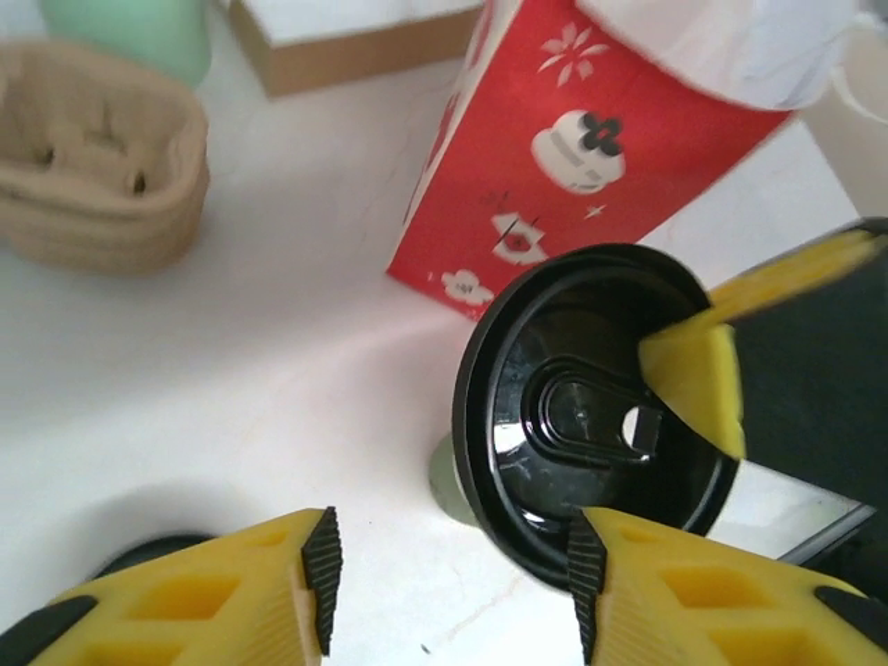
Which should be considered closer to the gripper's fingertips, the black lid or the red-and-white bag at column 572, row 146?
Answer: the black lid
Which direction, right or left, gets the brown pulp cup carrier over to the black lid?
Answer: right
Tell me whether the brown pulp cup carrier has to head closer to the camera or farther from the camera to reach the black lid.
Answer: closer
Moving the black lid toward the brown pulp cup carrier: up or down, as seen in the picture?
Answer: up
